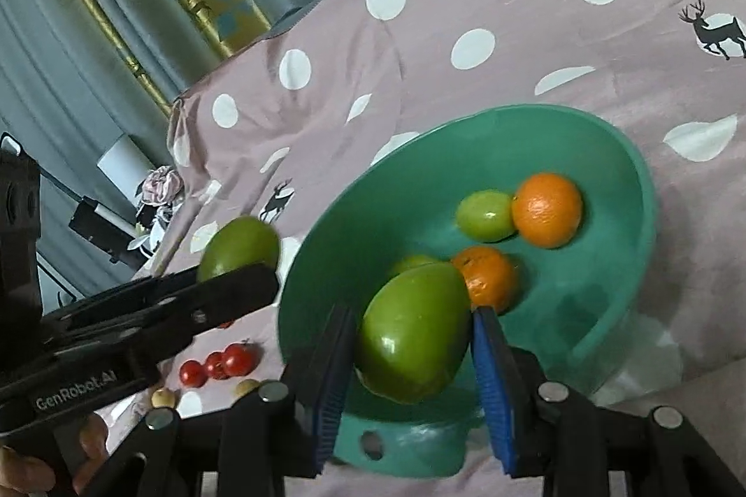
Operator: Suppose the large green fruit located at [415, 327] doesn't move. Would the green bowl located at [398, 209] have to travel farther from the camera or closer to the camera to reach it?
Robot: closer
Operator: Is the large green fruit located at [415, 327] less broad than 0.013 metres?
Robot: no
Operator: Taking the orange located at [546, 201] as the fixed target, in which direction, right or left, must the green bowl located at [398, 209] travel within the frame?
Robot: right
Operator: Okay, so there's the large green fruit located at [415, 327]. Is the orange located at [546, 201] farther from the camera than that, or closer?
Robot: farther
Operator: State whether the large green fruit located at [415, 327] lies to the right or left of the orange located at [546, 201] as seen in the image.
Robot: left
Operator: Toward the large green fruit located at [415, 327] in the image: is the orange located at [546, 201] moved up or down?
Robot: down
